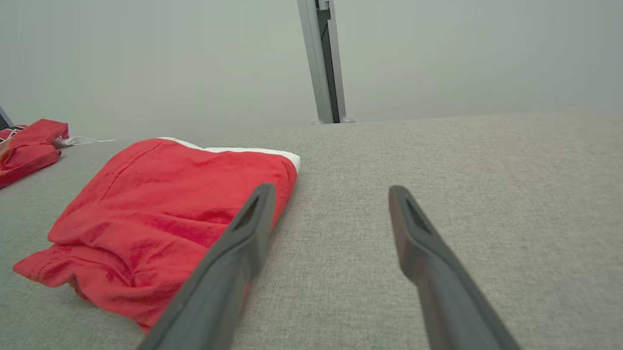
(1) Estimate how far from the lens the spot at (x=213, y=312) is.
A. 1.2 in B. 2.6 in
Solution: B
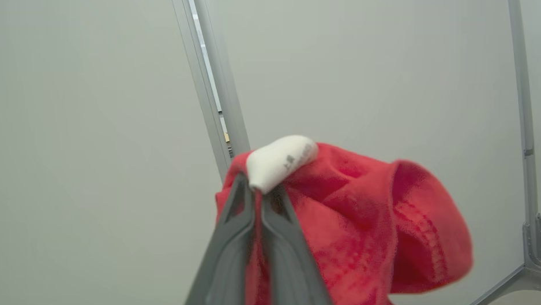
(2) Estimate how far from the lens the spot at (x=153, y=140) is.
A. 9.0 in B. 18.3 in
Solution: B
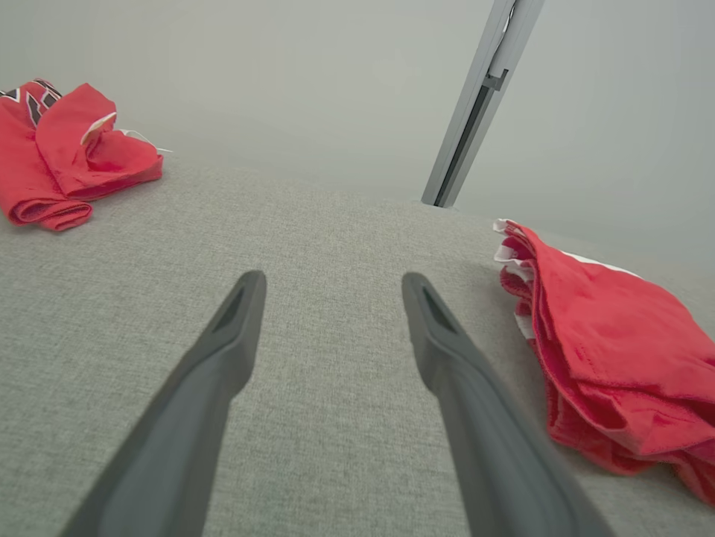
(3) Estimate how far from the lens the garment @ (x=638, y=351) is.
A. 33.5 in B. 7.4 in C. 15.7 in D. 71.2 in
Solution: B
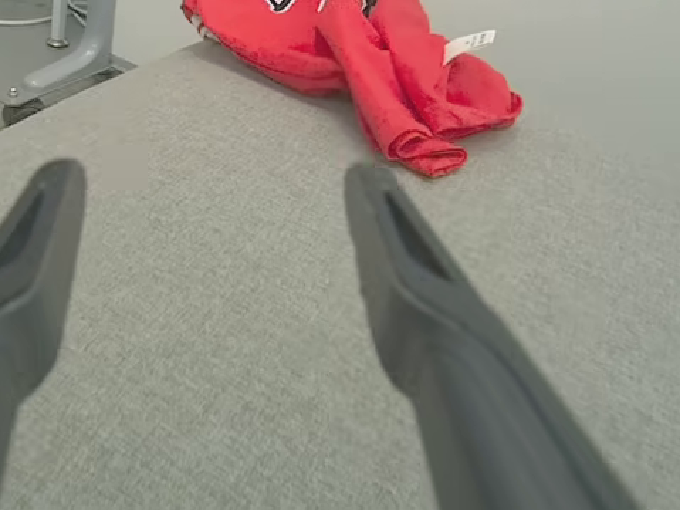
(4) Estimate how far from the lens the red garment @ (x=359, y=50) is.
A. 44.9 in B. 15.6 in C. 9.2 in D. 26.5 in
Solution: B
